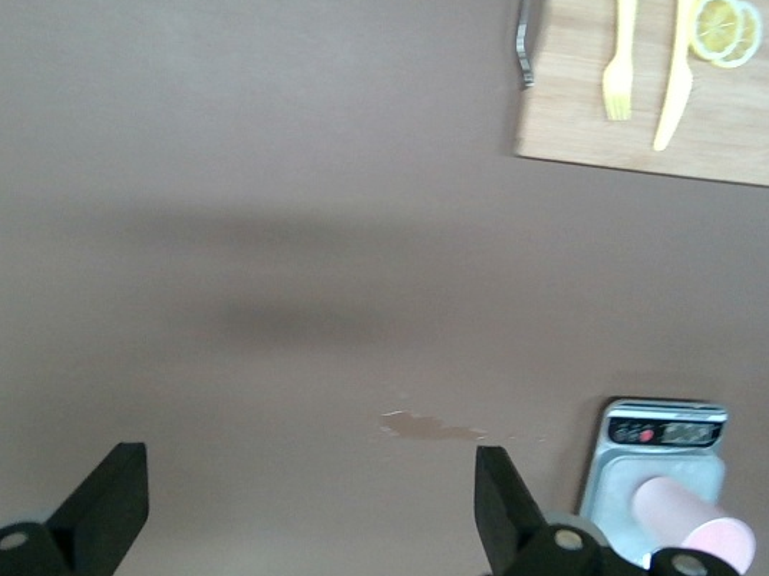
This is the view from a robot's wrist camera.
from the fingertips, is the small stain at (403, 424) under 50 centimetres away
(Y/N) Y.
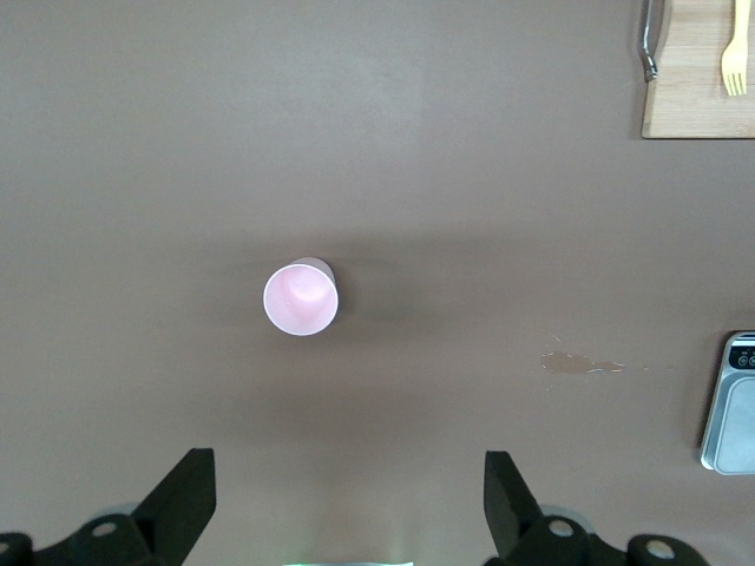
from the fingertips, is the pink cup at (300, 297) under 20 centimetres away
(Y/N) N.
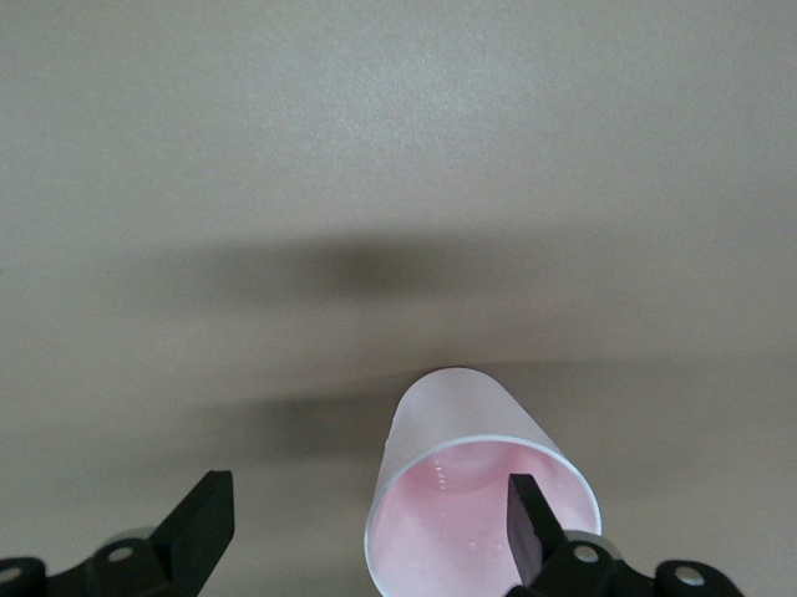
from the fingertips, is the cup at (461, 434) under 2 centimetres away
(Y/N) N.
